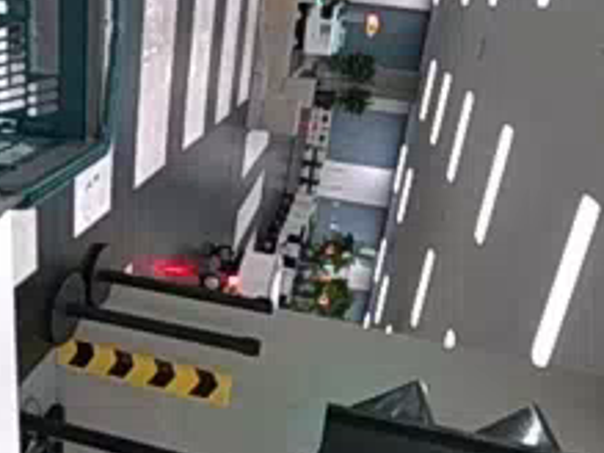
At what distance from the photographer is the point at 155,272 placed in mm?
4001

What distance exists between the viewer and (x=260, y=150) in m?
8.203

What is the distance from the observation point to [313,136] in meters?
14.400

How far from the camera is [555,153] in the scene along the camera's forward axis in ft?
16.187

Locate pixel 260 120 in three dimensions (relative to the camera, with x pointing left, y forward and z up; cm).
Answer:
(48.2, 672.2, 119.9)

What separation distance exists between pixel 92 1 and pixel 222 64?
4.588 meters

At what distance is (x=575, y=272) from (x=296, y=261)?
6.712 m

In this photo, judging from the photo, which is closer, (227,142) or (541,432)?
(541,432)

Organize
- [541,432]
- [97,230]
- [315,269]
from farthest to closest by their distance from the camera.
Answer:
[315,269], [97,230], [541,432]

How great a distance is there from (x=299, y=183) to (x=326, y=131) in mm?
1391

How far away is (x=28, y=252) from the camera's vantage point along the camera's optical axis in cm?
214.3

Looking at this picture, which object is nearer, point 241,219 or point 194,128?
point 194,128

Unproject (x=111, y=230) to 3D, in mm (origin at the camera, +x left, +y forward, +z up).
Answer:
(992, 3011, -22)

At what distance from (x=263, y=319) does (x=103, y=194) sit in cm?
103.8

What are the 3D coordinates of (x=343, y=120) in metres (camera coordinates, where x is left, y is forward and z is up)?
(-0.940, 14.686, 2.574)

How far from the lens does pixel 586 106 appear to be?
449.6 centimetres

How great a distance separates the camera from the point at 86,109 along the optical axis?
41.5 cm

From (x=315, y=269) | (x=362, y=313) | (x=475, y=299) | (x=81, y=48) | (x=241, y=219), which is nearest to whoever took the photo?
(x=81, y=48)

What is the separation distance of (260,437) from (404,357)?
83.9 cm

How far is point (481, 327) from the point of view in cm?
606.9

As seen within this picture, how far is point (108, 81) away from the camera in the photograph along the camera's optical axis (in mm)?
404

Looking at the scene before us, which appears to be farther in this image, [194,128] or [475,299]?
[475,299]

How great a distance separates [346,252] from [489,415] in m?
8.678
